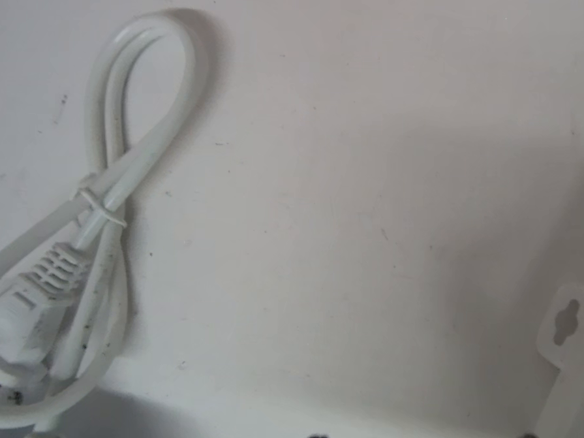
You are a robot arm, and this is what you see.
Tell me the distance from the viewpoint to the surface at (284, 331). 169 mm.
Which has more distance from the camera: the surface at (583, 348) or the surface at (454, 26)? The surface at (454, 26).
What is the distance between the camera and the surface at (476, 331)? 143 mm.
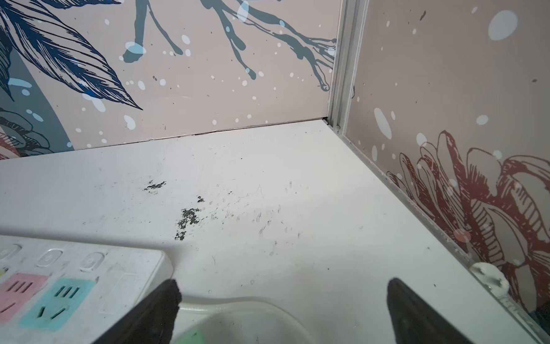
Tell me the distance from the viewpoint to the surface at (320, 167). 346 mm.
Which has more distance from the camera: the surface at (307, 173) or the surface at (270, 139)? The surface at (270, 139).
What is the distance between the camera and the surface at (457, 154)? 254 mm.
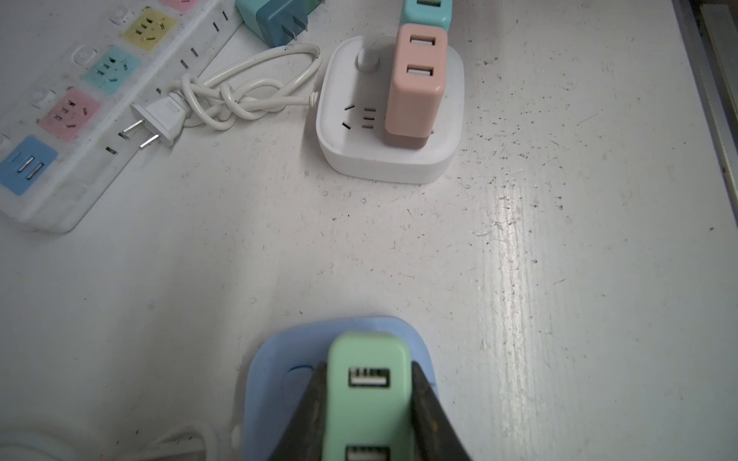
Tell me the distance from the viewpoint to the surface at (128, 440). 154 mm.
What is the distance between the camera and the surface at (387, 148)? 165 mm.
